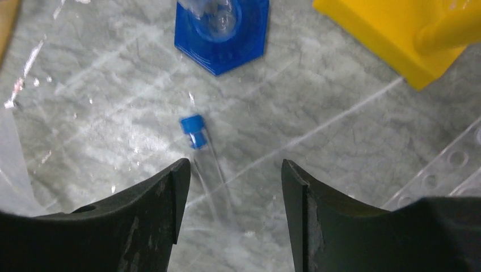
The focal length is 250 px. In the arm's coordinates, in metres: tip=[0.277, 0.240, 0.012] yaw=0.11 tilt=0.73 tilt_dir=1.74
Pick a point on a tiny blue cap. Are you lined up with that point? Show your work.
Tiny blue cap: at (193, 124)
Where the gripper would land, going straight down: (236, 163)
Error right in the image ≈ -0.024 m
Error up in the image ≈ 0.026 m
Image right, in the arm's axes = (cos(yaw), sin(yaw)) = (cos(0.11), sin(0.11)) = (0.994, 0.110)
Image up, in the arm's axes = (-sin(yaw), cos(yaw)) = (-0.110, 0.994)
Move = error right × image right + error up × image up = -0.024 × (0.994, 0.110) + 0.026 × (-0.110, 0.994) = (-0.027, 0.023) m
New position = tip + move = (0.277, 0.240) + (-0.027, 0.023) = (0.250, 0.263) m
Distance to move = √((-0.027)² + 0.023²) = 0.035 m
Lined up (within 0.02 m)? 0.035 ≥ 0.02, so no
